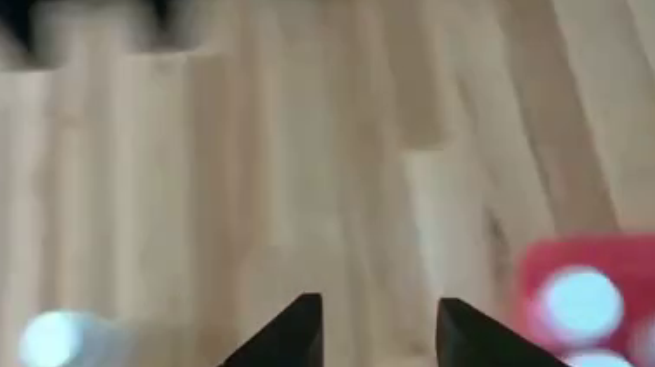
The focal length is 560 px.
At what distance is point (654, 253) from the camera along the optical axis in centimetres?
35.6

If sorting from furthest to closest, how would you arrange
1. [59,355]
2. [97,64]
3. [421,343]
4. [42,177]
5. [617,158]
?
[97,64] > [42,177] > [617,158] > [421,343] > [59,355]

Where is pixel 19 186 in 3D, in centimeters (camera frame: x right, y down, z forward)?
(-24.3, 0.3, 44.7)

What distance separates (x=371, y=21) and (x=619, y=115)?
197 mm

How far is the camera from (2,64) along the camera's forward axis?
0.493m

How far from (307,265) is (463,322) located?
0.984ft

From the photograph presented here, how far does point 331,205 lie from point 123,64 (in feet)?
0.712

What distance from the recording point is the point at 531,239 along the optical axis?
37.2cm

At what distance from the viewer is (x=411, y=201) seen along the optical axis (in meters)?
0.394

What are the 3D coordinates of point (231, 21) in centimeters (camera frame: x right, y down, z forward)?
(-7.9, -13.2, 47.3)

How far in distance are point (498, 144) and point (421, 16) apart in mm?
123

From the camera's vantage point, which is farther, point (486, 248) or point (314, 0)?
point (314, 0)

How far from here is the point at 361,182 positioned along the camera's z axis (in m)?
0.406

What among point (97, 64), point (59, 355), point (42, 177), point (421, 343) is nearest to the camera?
point (59, 355)

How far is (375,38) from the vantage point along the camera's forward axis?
447 millimetres

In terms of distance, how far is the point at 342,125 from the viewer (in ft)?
1.392

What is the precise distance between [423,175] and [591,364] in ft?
0.562

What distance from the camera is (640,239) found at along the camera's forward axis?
36.1 centimetres

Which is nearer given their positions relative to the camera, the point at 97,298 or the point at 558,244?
the point at 558,244

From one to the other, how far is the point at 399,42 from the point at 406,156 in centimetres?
9.6

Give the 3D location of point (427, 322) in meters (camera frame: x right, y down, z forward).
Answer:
(0.066, 0.092, 0.363)

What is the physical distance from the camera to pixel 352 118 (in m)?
0.425
